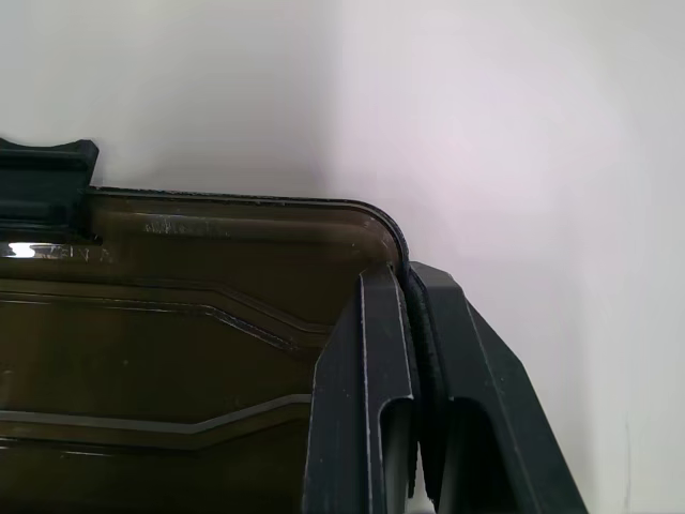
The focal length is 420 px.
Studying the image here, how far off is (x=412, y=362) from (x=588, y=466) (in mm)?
68

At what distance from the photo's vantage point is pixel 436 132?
0.381 feet

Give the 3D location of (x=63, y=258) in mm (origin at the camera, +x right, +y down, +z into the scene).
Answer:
(-69, 0, 106)

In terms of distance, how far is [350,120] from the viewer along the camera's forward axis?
11.6 centimetres

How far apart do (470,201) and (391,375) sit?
0.07 metres

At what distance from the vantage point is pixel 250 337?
101 mm

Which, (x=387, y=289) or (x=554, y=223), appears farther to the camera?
(x=554, y=223)

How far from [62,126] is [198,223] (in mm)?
51

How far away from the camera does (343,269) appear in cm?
10.2

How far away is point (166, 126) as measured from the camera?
11.6cm

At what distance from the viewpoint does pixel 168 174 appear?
11.1cm

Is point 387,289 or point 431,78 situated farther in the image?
point 431,78

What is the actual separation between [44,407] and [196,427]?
0.135ft

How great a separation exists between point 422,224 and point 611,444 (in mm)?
70

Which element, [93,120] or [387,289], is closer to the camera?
[387,289]

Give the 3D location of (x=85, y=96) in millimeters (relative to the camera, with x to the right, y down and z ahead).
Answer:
(-70, -45, 116)

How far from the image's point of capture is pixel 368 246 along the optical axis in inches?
3.98

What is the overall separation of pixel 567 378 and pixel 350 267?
0.197 ft

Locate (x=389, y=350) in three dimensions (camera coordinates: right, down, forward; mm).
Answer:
(8, 14, 64)

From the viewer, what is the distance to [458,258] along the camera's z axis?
10.8 cm

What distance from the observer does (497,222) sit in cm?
11.1
